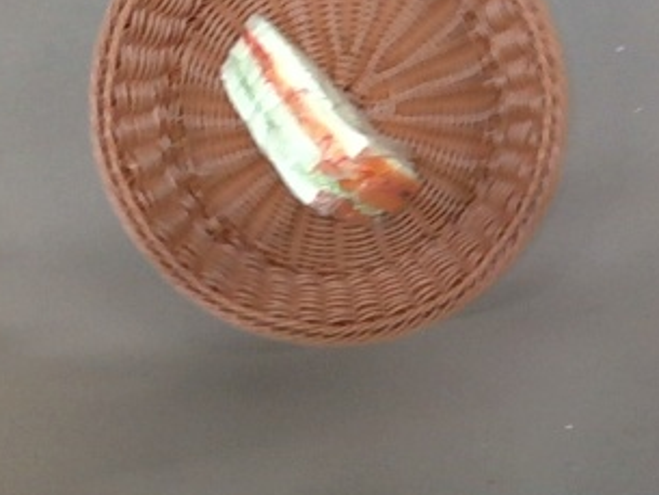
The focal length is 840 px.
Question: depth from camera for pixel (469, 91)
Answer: 550 millimeters

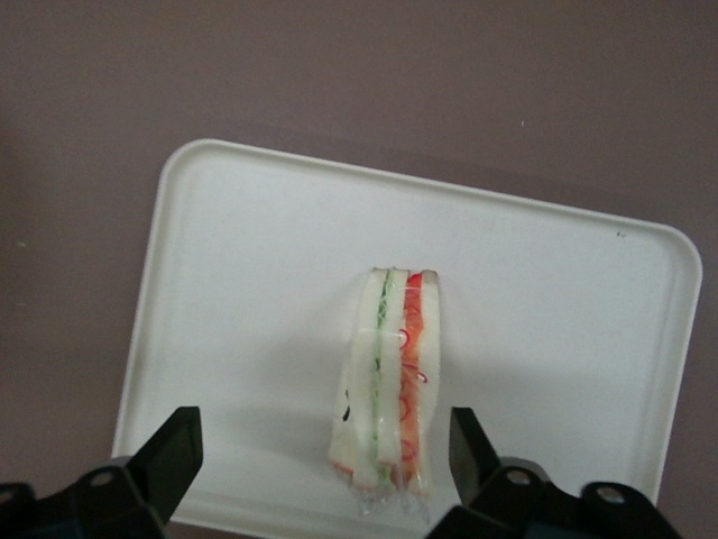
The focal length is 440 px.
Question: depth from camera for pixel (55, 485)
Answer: 313 millimeters

